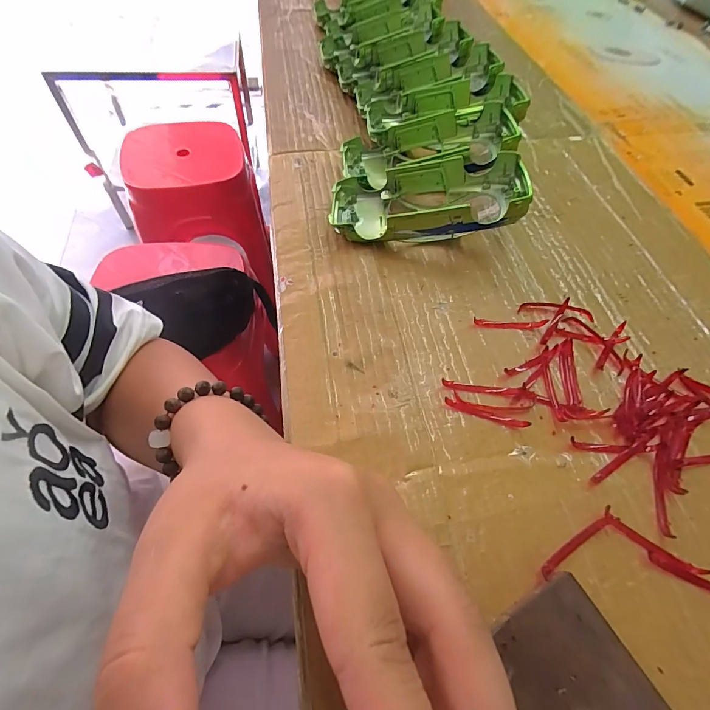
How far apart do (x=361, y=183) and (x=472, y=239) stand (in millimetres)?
91

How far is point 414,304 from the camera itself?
0.239 m

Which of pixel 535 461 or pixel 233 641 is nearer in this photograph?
pixel 535 461

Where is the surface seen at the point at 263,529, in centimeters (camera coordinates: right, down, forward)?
(-2.6, 5.0, 10.7)

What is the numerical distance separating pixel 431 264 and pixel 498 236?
0.063m

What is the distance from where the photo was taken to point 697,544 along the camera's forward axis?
173mm

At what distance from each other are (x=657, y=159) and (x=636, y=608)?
1.200ft

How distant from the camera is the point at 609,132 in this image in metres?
0.354

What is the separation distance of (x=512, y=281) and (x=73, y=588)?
288 mm

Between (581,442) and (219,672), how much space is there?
0.349 metres

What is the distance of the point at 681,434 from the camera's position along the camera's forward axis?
0.199 meters

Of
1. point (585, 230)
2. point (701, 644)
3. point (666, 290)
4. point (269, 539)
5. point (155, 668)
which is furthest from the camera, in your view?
point (585, 230)

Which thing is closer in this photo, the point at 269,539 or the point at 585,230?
the point at 269,539

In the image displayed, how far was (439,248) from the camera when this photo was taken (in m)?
0.267

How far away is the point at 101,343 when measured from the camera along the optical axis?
0.248 metres

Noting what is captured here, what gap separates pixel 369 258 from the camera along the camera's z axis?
0.257 metres

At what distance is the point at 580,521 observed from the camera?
0.175 m

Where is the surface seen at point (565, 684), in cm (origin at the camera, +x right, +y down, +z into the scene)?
(7.7, 12.0, 13.7)

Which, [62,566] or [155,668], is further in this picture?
[62,566]

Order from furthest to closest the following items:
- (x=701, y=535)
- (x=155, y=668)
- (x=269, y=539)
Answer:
1. (x=701, y=535)
2. (x=269, y=539)
3. (x=155, y=668)

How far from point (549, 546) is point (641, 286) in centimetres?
19.2

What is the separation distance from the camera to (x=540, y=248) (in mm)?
272

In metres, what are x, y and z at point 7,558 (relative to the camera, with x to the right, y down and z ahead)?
(-0.135, 0.079, 0.145)
